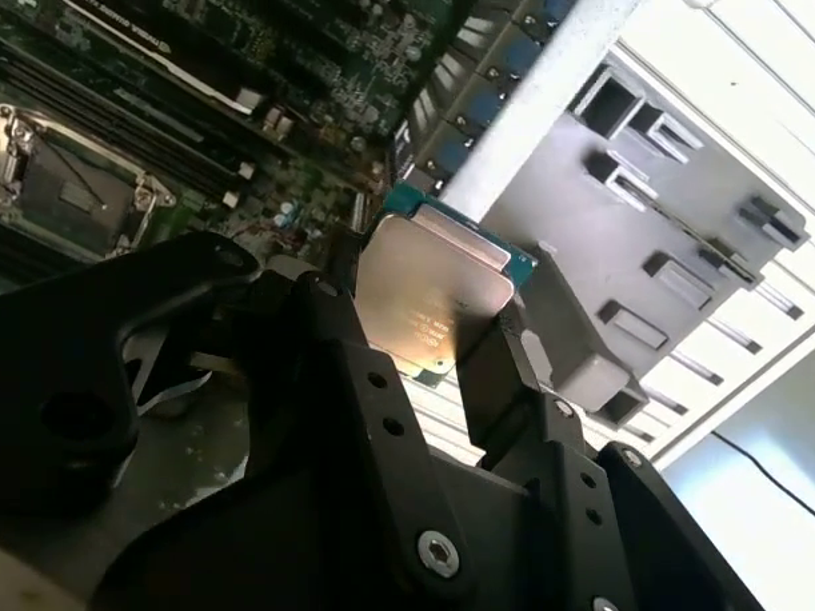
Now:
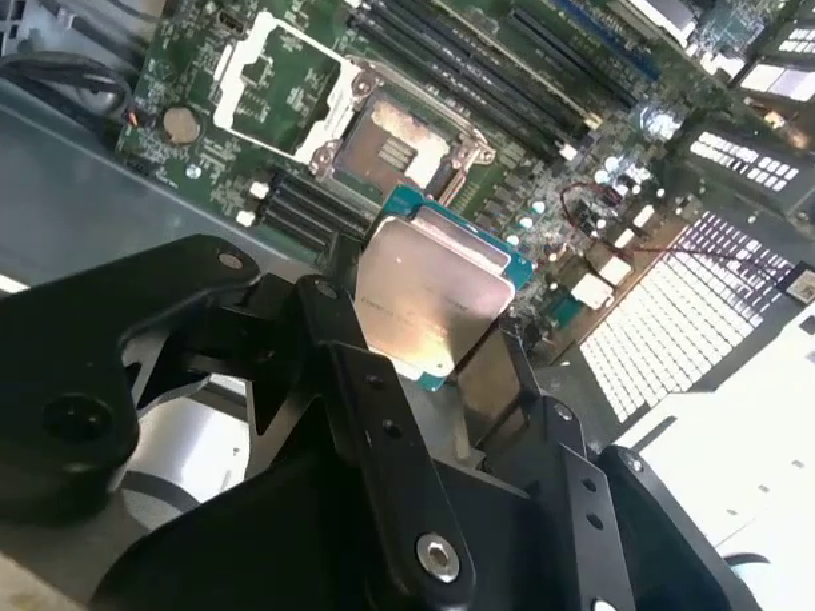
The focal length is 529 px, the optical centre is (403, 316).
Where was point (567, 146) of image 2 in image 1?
[228, 194]
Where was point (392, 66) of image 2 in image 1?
[47, 115]
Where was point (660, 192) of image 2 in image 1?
hidden
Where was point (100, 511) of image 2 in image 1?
on the gripper
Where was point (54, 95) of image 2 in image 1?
out of view
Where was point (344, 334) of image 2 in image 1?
on the gripper
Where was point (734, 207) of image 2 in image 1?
hidden
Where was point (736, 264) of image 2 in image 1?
hidden
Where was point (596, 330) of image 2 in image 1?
hidden
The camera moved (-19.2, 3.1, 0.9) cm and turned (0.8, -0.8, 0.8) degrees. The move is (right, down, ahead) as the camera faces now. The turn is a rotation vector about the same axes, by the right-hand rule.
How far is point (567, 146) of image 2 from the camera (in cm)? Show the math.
In image 1: (228, 194)
Lens distortion: small
With the camera's turn undone = (228, 194) rotated by (-0.8, 0.8, -0.8) degrees = (235, 205)
Shift in x = 235 − 567 = -332 px
Pixels from centre = 235 − 403 = -168 px
Depth = (focal length × move right − pixels from centre × move ahead) ÷ shift = (529 × (-19.2) − (-168) × 0.9) ÷ (-332) = (-10156.8 − (-151.2)) ÷ (-332) = -10005.6 ÷ (-332) = 30.1 cm
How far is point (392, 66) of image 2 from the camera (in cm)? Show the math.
In image 1: (47, 115)
Lens distortion: small
With the camera's turn undone = (47, 115) rotated by (-0.8, 0.8, -0.8) degrees = (57, 130)
Shift in x = 57 − 392 = -335 px
Pixels from centre = 57 − 403 = -346 px
Depth = (focal length × move right − pixels from centre × move ahead) ÷ shift = (529 × (-19.2) − (-346) × 0.9) ÷ (-335) = (-10156.8 − (-311.4)) ÷ (-335) = -9845.4 ÷ (-335) = 29.4 cm
